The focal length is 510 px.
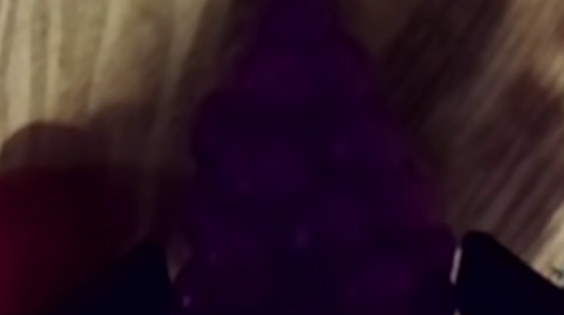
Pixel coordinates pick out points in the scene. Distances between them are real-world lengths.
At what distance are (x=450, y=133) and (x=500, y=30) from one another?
3.0 centimetres

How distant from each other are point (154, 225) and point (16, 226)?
0.042 metres

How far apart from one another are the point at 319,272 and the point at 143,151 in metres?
0.061

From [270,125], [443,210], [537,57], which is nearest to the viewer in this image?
[270,125]

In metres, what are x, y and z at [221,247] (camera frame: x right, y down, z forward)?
(-0.012, 0.017, 0.096)

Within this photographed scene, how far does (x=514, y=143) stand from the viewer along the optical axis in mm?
127

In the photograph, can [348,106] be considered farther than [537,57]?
No

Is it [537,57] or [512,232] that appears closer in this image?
[537,57]

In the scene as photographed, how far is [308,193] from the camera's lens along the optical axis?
9.2 cm

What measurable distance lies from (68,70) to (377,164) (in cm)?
8.0

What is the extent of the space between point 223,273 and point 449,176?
0.226 ft

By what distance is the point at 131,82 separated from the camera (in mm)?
122

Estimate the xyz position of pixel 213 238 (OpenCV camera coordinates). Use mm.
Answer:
(-13, 15, 96)

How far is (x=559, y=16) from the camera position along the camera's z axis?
111 millimetres

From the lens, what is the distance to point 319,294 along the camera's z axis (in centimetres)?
9.3

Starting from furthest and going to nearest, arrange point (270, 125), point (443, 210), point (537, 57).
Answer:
point (443, 210) → point (537, 57) → point (270, 125)

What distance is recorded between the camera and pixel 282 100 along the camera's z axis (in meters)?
0.093

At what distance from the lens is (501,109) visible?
12.3cm

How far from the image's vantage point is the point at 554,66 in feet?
0.383

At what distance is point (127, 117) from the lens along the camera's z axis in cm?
12.6

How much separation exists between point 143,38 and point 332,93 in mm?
52

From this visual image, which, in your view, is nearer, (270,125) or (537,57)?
(270,125)

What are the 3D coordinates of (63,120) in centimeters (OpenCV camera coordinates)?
(-5.8, -0.9, 12.7)
